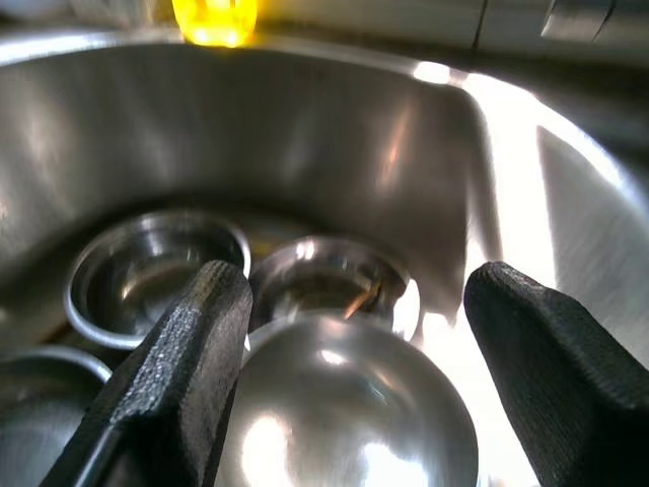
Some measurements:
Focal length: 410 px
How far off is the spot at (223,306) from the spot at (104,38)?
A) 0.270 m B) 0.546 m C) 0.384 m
C

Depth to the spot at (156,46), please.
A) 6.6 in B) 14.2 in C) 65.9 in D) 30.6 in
B

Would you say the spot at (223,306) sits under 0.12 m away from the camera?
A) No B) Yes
B

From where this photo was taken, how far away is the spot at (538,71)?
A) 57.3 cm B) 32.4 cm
B

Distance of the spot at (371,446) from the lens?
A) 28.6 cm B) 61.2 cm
A

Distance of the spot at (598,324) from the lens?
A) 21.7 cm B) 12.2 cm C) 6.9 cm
C

